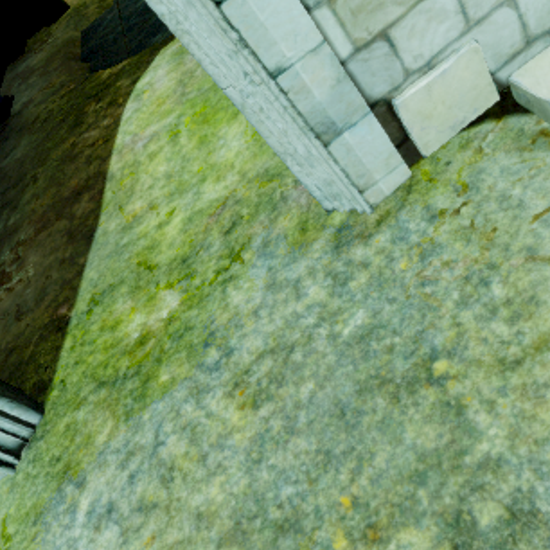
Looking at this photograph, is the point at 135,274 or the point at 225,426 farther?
the point at 135,274

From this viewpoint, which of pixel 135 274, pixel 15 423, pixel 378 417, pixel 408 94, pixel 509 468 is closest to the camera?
pixel 509 468

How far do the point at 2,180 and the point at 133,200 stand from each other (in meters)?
3.32

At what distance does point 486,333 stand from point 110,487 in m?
2.23

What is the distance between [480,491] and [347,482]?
599 mm

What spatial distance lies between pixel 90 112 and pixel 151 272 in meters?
3.78

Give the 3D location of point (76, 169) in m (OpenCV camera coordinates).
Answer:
(-2.16, -1.19, 6.58)

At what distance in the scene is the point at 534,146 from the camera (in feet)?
9.53

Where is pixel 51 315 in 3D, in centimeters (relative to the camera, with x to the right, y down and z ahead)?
(-178, 30, 494)

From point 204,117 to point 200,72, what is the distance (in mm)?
926

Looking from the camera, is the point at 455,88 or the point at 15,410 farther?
the point at 15,410

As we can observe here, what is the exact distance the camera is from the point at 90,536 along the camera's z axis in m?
3.29

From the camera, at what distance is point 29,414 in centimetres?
411

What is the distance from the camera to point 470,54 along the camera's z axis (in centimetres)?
300

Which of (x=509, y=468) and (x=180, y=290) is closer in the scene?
(x=509, y=468)

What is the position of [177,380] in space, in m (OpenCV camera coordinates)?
(-0.57, 0.62, 3.66)

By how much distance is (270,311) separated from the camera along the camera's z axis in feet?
11.6

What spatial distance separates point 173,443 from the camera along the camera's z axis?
3.35 metres

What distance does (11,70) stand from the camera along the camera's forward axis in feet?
38.2

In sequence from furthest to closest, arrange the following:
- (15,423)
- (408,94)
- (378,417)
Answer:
1. (15,423)
2. (408,94)
3. (378,417)

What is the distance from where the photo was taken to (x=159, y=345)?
3.98m

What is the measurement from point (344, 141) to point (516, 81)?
101cm

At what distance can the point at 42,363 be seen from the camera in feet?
15.0
